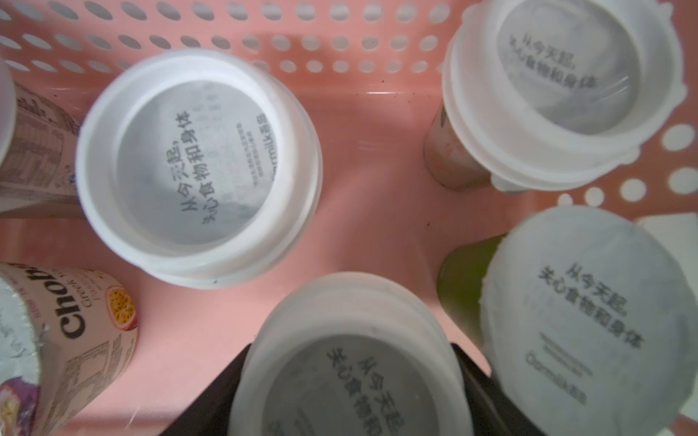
camera distance: the spot at 109,370 less than the spot at 510,361?
(A) No (B) Yes
A
From this vantage point, how far off is the spot at 204,70?
(A) 11cm (B) 5cm (C) 4cm (D) 8cm
D
The spot at 632,271 — depth?
(A) 35cm (B) 8cm (C) 13cm (D) 21cm
B
Is it the case that the spot at 268,229 is closer to the camera than the spot at 105,328?
(A) No (B) Yes
B
Please tell me the depth of the spot at 277,31 as seen from the camera.
(A) 8cm (B) 12cm
B
Say how far the spot at 510,361 is from the spot at 109,370.
(A) 10cm (B) 17cm
B
In the actual world, the spot at 105,328 is how far from the spot at 277,31?
(A) 24cm (B) 16cm
B
In three-dimensional space, how far apart are the spot at 268,229 and the spot at 632,271?
(A) 31cm (B) 12cm (C) 7cm (D) 19cm
B
